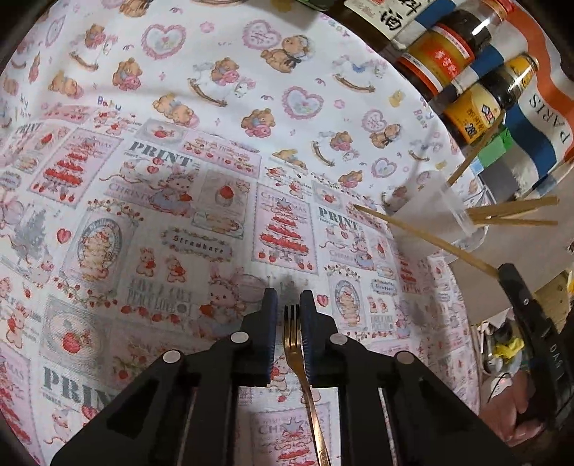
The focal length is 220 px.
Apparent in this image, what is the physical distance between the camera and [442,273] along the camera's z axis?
0.307 metres

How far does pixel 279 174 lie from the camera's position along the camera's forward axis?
0.202 m

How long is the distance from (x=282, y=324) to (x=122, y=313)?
91 millimetres

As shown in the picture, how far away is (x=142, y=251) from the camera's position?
103 mm

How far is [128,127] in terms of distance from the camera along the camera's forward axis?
133 millimetres

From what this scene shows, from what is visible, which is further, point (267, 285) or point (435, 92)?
point (435, 92)

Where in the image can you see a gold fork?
(299, 361)

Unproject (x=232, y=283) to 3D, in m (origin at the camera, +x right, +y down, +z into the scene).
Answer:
(-0.031, 0.026, 0.125)

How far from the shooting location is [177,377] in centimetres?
5.3

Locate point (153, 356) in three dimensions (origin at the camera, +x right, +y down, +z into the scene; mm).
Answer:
(-63, 56, 80)

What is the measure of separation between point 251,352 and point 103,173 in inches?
5.71

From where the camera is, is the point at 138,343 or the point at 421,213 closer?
the point at 138,343

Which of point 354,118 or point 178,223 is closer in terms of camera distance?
point 178,223

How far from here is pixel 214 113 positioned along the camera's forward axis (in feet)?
0.544

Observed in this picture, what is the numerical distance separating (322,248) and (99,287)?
162mm

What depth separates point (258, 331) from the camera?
8.3 cm

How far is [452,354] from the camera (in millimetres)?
217

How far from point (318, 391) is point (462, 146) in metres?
0.341
